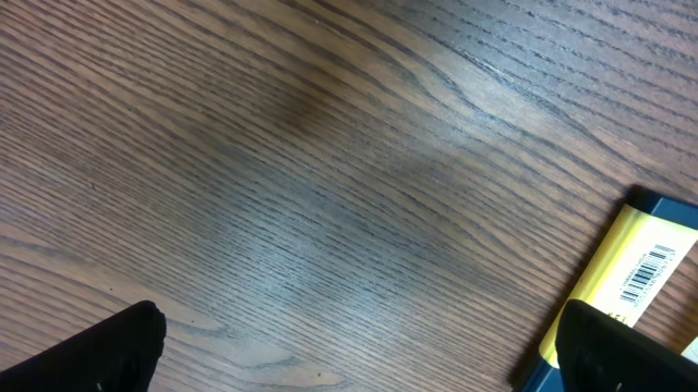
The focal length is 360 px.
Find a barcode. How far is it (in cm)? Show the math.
Pixel: (652, 262)
Opposite edges: (626, 301), (665, 247)
Span in the image = √((665 − 626)² + (301 − 247)²) = 67 px
Physical span ≈ 2.5 cm
Distance = focal length × physical span / span in the image = 360 × 2.5 / 67 = 13.4 cm
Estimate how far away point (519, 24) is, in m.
0.123
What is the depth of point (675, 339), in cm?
15.9
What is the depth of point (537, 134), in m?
0.135
